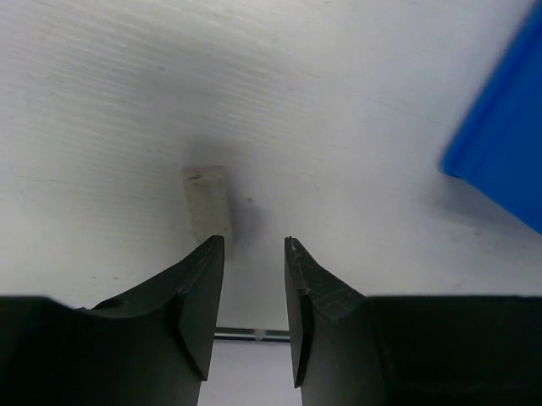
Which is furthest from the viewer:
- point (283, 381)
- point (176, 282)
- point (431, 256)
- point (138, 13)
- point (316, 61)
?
point (283, 381)

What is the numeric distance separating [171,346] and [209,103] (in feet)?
0.35

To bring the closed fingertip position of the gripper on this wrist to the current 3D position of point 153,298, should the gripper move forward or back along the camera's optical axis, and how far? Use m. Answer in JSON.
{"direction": "back", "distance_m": 0.070}

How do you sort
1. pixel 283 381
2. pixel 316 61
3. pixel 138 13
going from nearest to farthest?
pixel 138 13 < pixel 316 61 < pixel 283 381

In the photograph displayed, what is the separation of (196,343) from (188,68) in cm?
10.5

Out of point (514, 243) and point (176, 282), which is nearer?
point (176, 282)

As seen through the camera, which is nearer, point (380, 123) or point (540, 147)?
point (540, 147)

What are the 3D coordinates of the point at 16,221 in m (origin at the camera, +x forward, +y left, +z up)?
(0.159, 0.120, -0.007)

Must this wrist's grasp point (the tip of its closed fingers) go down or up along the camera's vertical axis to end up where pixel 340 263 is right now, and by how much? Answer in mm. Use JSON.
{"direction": "down", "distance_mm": 20}

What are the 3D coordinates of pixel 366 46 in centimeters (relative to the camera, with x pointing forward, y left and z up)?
(14.4, -4.4, 7.0)

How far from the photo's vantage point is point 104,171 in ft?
0.50

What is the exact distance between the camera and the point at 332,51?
0.467 ft

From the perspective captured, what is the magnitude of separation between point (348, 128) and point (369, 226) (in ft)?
0.22

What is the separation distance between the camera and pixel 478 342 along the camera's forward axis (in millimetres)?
31

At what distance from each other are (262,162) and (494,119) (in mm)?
114

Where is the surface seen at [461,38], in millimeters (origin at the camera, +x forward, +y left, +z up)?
(149, -90, 76)

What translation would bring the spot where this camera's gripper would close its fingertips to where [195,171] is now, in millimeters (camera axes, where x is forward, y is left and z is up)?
(7, 27, 33)

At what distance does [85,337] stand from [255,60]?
0.12m

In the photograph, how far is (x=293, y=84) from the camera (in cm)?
14.7

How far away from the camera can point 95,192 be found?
158 mm

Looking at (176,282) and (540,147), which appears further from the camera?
(540,147)

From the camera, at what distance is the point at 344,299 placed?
79 mm

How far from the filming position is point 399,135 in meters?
0.17

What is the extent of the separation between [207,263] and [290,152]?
0.08 metres

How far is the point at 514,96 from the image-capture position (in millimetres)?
150

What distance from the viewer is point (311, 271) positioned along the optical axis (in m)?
0.10

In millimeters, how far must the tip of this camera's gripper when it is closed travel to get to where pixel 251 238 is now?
40
